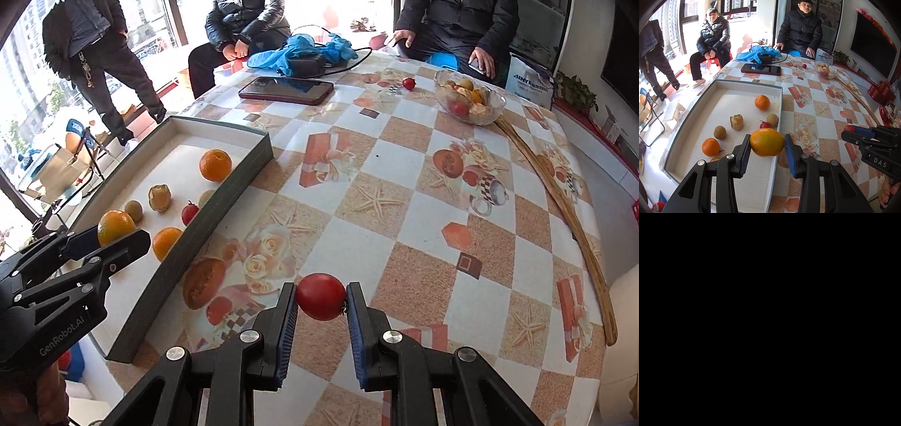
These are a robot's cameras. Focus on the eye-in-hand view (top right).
How much further from the lens than the held orange at (766, 141) is the cherry tomato at (764, 125)? Use inches. Use a full sentence.
Answer: Along the depth axis, the cherry tomato at (764, 125) lies beyond the held orange at (766, 141) by 4.1 inches.
Estimate the distance that separates the tray at (717, 83) and the cherry tomato at (764, 125). Use inches. Use a full sentence.
Answer: The real-world distance between the tray at (717, 83) and the cherry tomato at (764, 125) is approximately 8.0 inches.
What distance is there between the surface at (717, 90) and the held orange at (766, 141)? Use inches. Use a full sentence.
Answer: The real-world distance between the surface at (717, 90) and the held orange at (766, 141) is approximately 10.5 inches.
distance the surface at (852, 100) and the surface at (688, 118)
Use inches. Use a full sentence.
Answer: The vector from the surface at (852, 100) to the surface at (688, 118) has a length of 22.8 inches.
how far away is the surface at (791, 136) from the camera in this shot
Use inches. Use a full sentence.
Answer: The surface at (791, 136) lies at roughly 8.2 inches from the camera.
